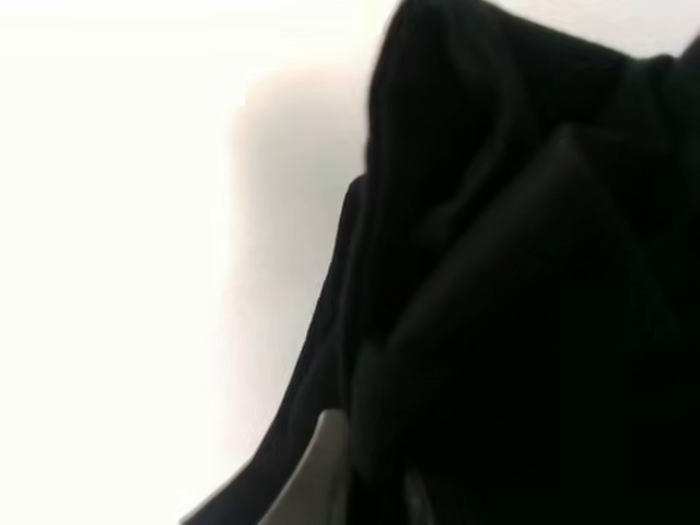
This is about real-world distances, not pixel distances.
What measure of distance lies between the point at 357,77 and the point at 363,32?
0.016m

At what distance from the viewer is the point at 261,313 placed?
0.881ft

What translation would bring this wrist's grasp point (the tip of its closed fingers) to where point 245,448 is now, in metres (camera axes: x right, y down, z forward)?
(-0.047, 0.046, 0.158)

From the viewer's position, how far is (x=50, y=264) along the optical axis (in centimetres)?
33.5

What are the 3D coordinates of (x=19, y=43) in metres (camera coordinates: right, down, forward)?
(-0.169, -0.115, 0.343)

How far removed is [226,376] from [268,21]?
0.479ft

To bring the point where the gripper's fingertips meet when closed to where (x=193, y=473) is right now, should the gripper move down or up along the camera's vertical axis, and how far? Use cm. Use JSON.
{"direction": "down", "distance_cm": 6.1}

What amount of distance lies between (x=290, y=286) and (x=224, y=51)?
0.101m

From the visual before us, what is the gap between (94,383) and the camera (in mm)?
321

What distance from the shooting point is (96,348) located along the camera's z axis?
0.320m

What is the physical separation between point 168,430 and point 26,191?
147 millimetres

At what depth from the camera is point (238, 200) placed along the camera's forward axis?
0.891 feet

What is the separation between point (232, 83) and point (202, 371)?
0.122 metres

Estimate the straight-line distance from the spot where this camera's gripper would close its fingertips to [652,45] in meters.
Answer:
0.145

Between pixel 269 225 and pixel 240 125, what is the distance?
0.144 ft

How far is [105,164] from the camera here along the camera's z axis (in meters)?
0.312

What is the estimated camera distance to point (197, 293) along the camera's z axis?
28.5 cm

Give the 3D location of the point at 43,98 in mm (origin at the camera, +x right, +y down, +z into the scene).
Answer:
(-153, -84, 334)

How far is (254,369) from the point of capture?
27.3 cm

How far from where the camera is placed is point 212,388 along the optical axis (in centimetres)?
28.4

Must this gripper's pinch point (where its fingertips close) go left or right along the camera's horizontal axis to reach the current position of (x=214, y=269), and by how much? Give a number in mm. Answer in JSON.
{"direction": "left", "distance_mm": 61}

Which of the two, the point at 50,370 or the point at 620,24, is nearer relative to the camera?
the point at 620,24

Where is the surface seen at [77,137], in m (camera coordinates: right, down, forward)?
(-0.131, -0.063, 0.321)

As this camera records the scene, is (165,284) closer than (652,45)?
No
